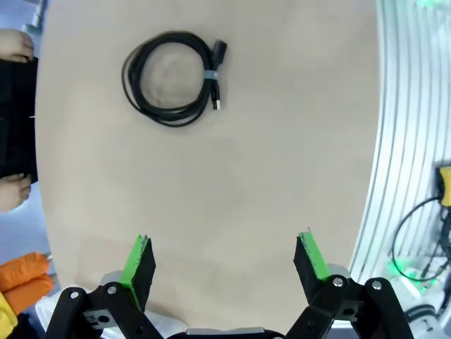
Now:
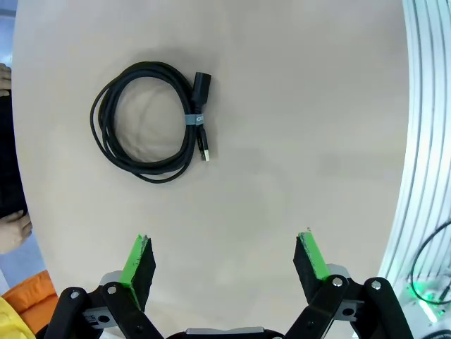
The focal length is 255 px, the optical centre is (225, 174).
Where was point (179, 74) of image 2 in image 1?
[202, 41]
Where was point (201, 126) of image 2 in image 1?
[216, 81]
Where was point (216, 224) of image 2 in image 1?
[220, 166]
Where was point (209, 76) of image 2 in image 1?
[225, 45]
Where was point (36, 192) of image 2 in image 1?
[51, 143]
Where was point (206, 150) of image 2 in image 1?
[218, 100]
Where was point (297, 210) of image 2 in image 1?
[289, 156]
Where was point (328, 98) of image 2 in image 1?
[316, 67]
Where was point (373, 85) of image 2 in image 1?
[351, 61]
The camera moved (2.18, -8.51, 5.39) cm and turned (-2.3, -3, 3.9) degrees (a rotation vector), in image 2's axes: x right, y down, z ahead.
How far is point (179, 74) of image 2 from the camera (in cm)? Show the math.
Same point in image 1: (202, 41)
Lens distortion: too large to triangulate
Depth ≈ 25.7 cm
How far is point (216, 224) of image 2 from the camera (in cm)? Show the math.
Same point in image 1: (220, 166)
Lens distortion: small
Without the rotation = (220, 166) rotated by (2.3, 3, -3.9) degrees = (232, 156)
Parallax in y = 156 − 224 = -68 px
Pixels from centre = 156 − 174 = -18 px
Depth = (focal length × move down − pixels from centre × move ahead) ÷ parallax = (255 × (-8.51) − (-18) × 5.39) ÷ (-68) = (-2170.05 − (-97.02)) ÷ (-68) = -2073.03 ÷ (-68) = 30.5 cm
